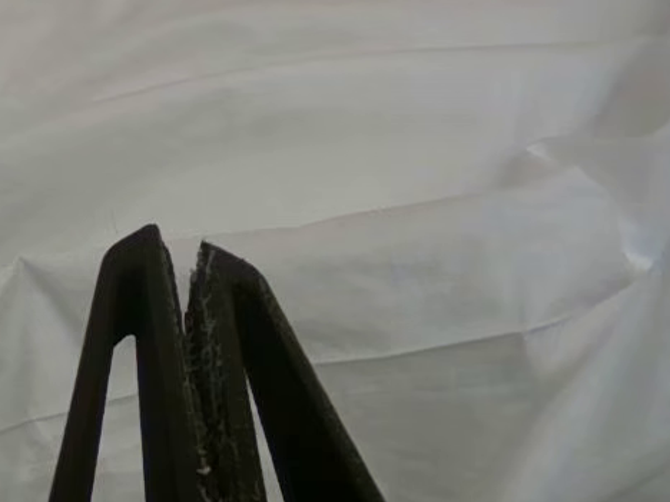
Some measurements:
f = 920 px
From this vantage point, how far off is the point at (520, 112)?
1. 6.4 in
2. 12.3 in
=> 2
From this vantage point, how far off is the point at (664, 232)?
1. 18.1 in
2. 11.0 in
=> 2
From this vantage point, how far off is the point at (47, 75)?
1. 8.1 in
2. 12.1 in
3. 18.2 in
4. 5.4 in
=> 2
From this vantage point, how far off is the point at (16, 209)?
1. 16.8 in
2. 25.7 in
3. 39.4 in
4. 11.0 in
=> 4
